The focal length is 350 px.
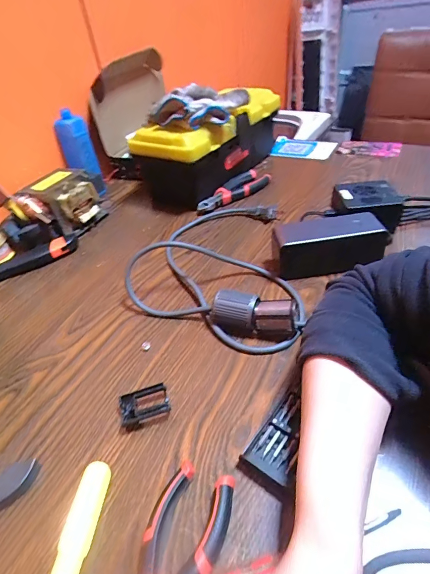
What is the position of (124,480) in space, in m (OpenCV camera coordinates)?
(-0.072, 0.154, 0.281)

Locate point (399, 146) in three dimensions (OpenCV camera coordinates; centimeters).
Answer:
(34.0, -25.7, 64.9)

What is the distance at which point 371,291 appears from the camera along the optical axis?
10.96 inches

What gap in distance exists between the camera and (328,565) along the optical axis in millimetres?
179

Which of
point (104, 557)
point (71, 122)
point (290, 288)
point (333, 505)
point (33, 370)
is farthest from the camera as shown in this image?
point (71, 122)

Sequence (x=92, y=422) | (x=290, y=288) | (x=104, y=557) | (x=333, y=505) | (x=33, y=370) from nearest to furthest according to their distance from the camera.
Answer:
(x=333, y=505)
(x=104, y=557)
(x=92, y=422)
(x=33, y=370)
(x=290, y=288)

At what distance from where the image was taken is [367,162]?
2.082ft

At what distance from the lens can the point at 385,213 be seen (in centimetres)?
44.9

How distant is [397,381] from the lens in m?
0.249

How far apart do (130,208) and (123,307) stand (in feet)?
0.825

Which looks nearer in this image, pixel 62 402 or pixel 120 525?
pixel 120 525

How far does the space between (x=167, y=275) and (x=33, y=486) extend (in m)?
0.272

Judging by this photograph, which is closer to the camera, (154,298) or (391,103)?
(154,298)

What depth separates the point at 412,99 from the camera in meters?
0.967

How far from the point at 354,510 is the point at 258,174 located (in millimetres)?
564

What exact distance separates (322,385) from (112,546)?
18.5 cm

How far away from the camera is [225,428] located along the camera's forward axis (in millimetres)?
306

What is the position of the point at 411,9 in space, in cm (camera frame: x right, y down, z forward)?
(45.6, -64.3, 81.9)

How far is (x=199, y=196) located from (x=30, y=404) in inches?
19.72

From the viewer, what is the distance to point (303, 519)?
0.200 m

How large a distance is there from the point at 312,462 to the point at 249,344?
0.514 ft

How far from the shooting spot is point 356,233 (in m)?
0.404

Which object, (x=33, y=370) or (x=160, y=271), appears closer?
(x=33, y=370)
